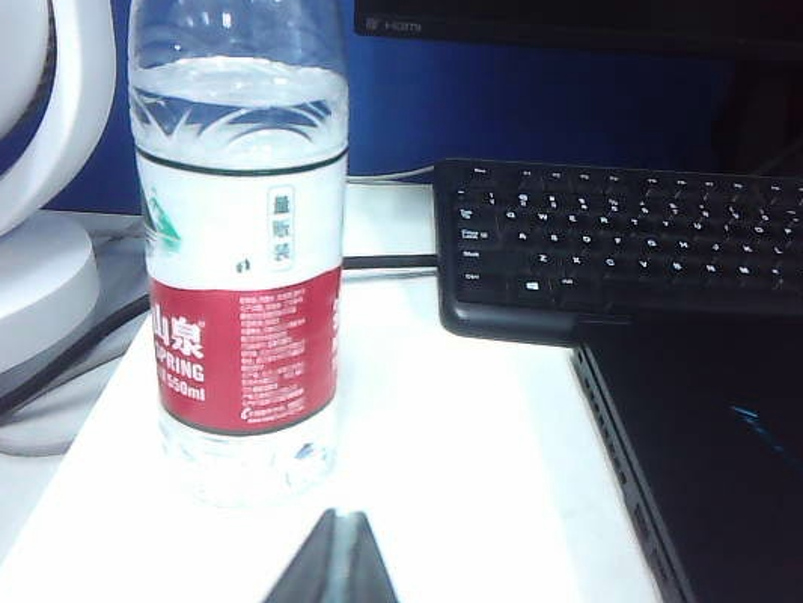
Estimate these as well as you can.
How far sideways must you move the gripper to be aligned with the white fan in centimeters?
Left 20.7 cm.
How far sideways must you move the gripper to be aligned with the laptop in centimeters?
Right 13.9 cm.
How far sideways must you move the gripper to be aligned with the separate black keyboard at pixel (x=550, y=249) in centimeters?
Right 8.5 cm.
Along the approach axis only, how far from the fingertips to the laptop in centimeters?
~13.9 cm.
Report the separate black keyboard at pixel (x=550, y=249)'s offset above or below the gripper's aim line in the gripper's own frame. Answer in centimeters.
Down 10.9 cm.
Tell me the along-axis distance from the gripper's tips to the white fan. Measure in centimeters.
~24.2 cm.
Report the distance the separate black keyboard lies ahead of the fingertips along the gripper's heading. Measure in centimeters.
~27.0 cm.
